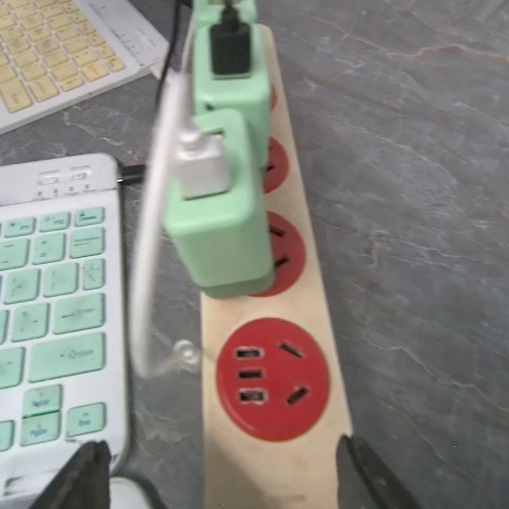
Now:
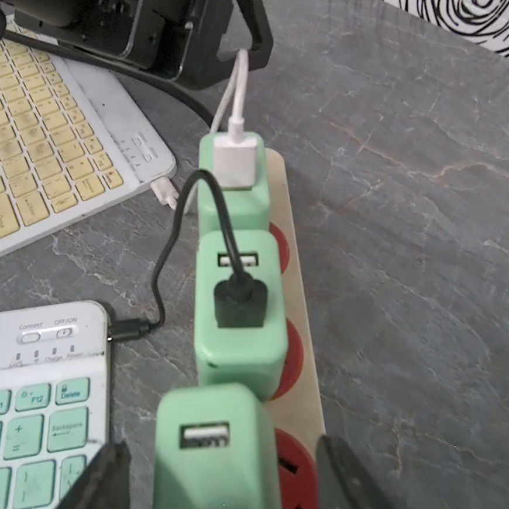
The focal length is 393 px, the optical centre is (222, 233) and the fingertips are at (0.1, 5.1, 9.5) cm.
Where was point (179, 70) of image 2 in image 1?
out of view
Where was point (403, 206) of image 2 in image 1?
[383, 79]
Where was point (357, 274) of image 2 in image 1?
[339, 130]
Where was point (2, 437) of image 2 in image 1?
[30, 249]
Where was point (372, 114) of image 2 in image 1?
[355, 10]
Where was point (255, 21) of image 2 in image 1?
out of view
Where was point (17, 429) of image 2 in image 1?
[43, 242]
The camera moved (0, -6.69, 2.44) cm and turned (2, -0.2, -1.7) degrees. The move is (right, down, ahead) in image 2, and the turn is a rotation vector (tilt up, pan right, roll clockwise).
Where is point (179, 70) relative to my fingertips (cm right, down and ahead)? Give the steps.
Same point in image 1: out of view, so can't triangulate
Estimated depth ≈ 16.1 cm
Right of the camera ≈ -1.8 cm
Down from the camera ≈ -6.2 cm
From the fingertips = (right, down, depth) - fingertips = (-1.8, -6.2, 16.1) - (0.1, 5.1, 9.5) = (-1.9, -11.3, 6.6) cm
Would closing now pinch that exact spot? no
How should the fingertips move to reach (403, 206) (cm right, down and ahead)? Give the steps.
Same point in image 1: (383, 79)
Lens distortion: small, but non-square pixels can throw off triangulation
Estimated depth ≈ 23.5 cm
Right of the camera = (x - centre x) * depth / focal length = (403 - 222) * 23.5 / 393 = 10.8 cm
Down from the camera = (y - centre y) * depth / focal length = (206 - 233) * 23.5 / 393 = -1.6 cm
From the fingertips = (right, down, depth) - fingertips = (10.8, -1.6, 23.5) - (0.1, 5.1, 9.5) = (10.7, -6.7, 14.0) cm
Would closing now pinch that exact spot? no
